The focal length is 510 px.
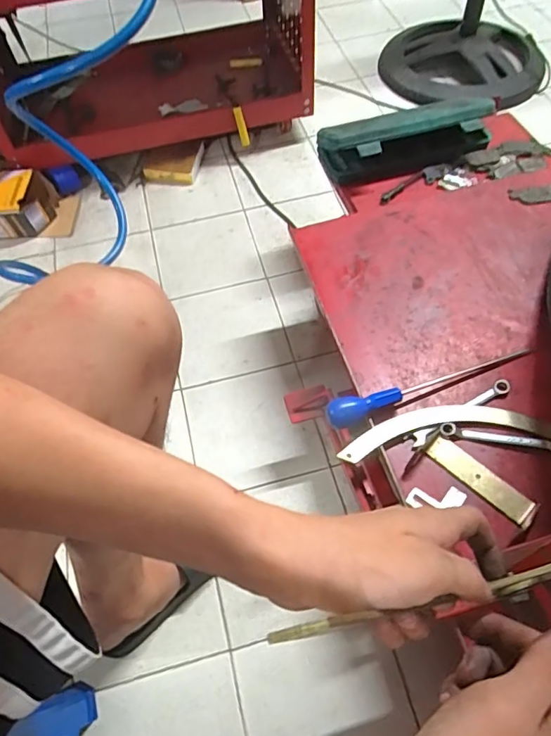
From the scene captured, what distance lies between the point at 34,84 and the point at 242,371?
49.5cm

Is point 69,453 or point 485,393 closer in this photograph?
point 69,453

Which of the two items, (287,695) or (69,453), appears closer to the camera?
(69,453)

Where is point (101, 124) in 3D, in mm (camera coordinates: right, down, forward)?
(-374, -522, 1098)

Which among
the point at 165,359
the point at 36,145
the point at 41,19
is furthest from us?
the point at 41,19

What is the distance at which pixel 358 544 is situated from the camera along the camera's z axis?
23.9 cm

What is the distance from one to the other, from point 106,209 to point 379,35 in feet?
2.68

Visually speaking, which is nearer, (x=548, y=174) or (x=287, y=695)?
(x=287, y=695)

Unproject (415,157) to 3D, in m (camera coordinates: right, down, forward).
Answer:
(0.221, -0.333, 0.808)

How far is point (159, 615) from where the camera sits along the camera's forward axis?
669 mm

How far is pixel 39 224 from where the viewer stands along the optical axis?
1.05 metres

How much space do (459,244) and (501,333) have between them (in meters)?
0.16

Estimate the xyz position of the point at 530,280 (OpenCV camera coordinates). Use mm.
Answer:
(347, -119, 696)

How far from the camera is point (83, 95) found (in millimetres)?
1140

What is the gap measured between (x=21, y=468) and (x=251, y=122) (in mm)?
1017

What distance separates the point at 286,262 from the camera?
97.9 cm

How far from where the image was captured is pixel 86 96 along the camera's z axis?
3.733 feet

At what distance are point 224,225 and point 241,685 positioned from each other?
0.81 metres

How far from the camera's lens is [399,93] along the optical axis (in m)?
1.16

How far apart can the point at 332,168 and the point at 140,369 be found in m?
0.60

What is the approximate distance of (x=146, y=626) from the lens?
26.05 inches

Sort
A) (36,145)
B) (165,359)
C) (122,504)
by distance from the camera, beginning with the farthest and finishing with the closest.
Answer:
(36,145)
(165,359)
(122,504)

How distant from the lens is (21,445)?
0.25 meters
